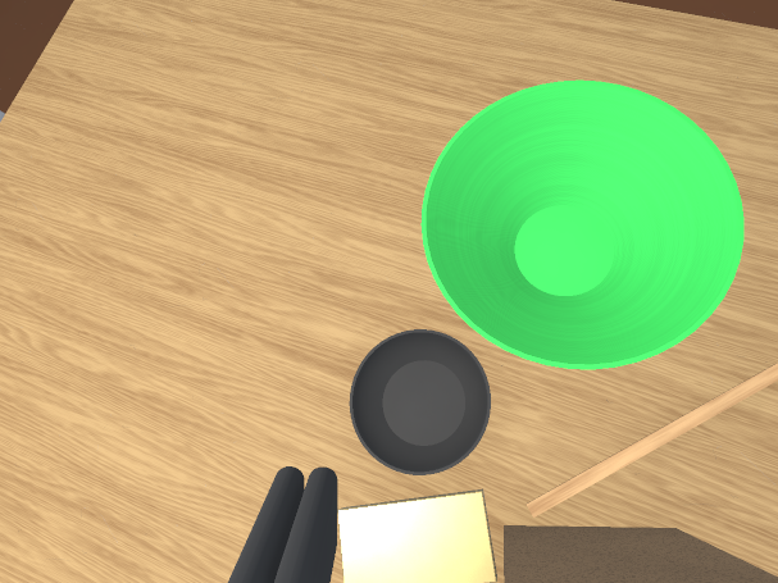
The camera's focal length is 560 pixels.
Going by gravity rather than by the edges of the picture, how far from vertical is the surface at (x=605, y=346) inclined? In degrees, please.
Roughly 39 deg
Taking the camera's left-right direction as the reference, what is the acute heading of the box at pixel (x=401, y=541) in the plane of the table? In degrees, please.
Roughly 7 deg
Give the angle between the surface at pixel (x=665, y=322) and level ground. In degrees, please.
Roughly 51 deg
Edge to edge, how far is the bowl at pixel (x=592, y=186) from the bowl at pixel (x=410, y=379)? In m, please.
Roughly 0.035 meters
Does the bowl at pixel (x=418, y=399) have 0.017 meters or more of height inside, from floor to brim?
Yes
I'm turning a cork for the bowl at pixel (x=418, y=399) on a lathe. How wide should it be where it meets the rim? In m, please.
Roughly 0.102 meters
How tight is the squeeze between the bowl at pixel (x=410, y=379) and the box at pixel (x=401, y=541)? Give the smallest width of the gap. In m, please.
Roughly 0.019 meters
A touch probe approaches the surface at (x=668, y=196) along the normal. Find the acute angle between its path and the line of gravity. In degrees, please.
Roughly 49 deg
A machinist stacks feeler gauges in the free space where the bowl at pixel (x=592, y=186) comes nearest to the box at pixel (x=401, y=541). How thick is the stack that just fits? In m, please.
Roughly 0.110 meters
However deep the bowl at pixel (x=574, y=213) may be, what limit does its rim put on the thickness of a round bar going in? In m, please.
Roughly 0.210 meters
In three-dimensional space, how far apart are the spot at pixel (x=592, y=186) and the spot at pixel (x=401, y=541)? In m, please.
Roughly 0.311 meters
